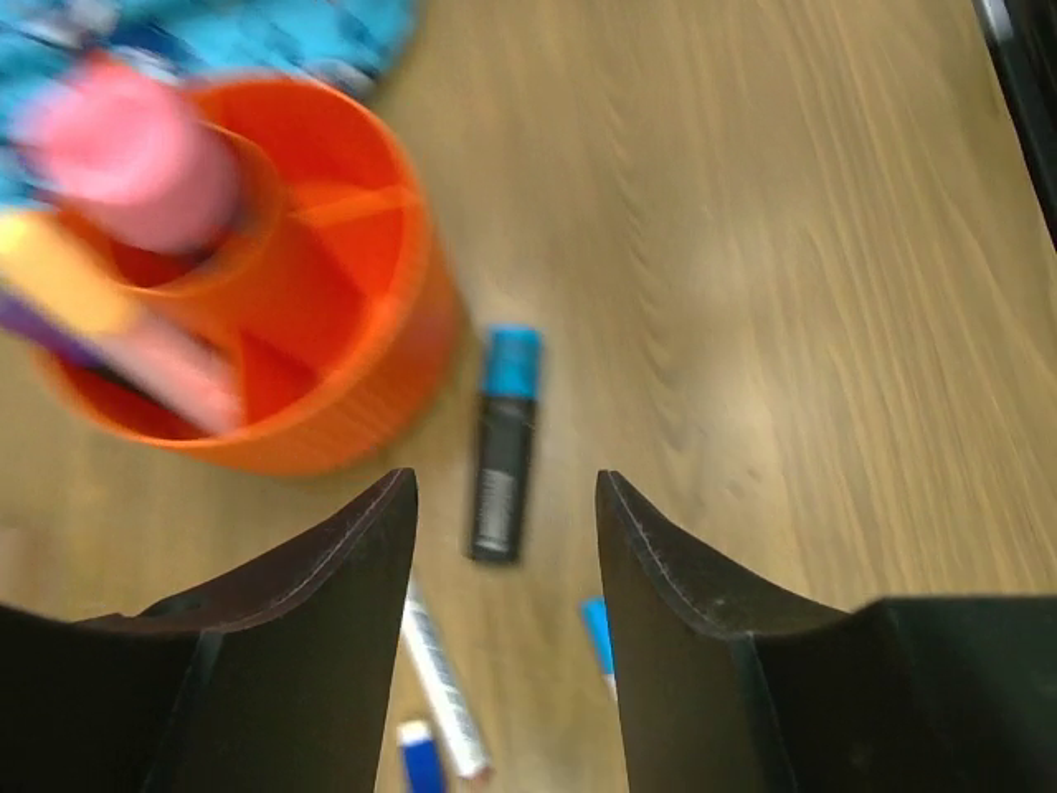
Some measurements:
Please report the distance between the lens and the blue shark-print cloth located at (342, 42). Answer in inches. It's roughly 13.8 in from the lens.
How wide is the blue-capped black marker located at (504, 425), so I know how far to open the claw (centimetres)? 2.3 cm
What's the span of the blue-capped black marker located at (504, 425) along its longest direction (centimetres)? It measures roughly 10.7 cm.
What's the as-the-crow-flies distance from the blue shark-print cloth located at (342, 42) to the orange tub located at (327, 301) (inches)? The distance is about 7.2 in.
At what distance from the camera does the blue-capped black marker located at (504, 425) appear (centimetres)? Maybe 28.7 cm.
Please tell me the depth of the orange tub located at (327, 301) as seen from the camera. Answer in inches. I'd say 10.2 in.
